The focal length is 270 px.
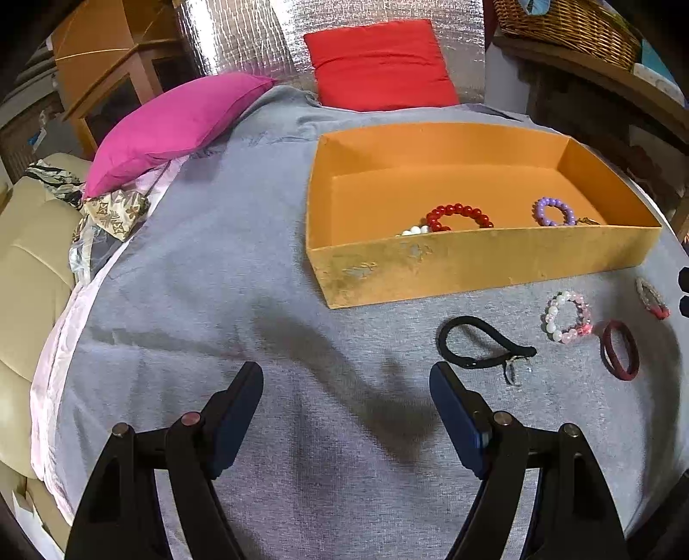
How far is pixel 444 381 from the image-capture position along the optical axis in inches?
3.69

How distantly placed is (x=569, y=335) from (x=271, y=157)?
1.499 ft

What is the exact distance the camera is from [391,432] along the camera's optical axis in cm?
13.8

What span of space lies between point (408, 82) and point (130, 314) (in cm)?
79.1

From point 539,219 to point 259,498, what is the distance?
328mm

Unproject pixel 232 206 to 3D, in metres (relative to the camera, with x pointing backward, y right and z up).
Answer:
(-0.315, -0.149, 0.119)

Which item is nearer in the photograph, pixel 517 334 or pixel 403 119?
pixel 517 334

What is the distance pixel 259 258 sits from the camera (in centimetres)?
24.3

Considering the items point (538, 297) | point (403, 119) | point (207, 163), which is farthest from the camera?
point (403, 119)

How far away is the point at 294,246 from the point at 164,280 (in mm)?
161

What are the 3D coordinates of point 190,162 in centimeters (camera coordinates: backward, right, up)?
(-40.1, -29.9, 25.8)

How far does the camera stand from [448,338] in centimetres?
16.6

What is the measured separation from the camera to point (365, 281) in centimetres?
16.8

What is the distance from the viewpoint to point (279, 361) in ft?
0.580

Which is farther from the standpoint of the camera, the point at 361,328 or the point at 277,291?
the point at 277,291

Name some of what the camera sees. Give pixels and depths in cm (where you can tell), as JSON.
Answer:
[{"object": "purple bead bracelet", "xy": [554, 210]}, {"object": "red bead bracelet", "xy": [459, 214]}, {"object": "pink-and-white bead bracelet", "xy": [567, 317]}, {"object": "grey cloth", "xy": [215, 280], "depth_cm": 23.6}, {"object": "black hair tie", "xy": [478, 343]}, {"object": "maroon hair tie", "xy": [619, 349]}]

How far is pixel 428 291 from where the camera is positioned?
0.179 metres

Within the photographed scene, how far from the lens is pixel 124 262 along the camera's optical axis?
0.965 ft
